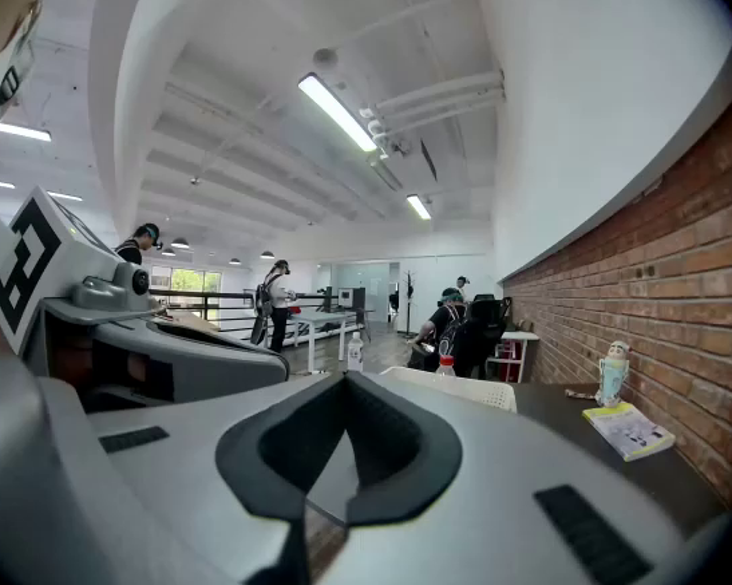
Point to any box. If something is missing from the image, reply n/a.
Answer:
(x=485, y=392)
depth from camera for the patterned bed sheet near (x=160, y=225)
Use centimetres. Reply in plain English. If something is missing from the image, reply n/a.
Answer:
n/a
